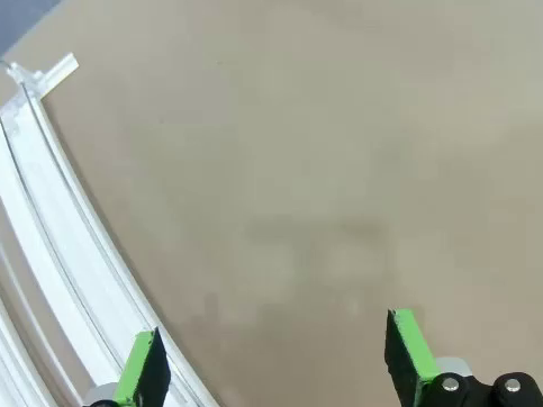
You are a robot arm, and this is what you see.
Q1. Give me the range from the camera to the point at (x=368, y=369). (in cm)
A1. That's 22.9 cm.

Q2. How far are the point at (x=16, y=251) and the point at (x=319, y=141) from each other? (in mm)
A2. About 237 mm apart.

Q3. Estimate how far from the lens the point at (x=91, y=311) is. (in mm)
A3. Maybe 249 mm.

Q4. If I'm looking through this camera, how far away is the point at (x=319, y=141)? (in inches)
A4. About 10.0 in.

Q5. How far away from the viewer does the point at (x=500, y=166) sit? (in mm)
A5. Roughly 237 mm.

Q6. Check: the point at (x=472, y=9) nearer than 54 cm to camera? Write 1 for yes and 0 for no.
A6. 1

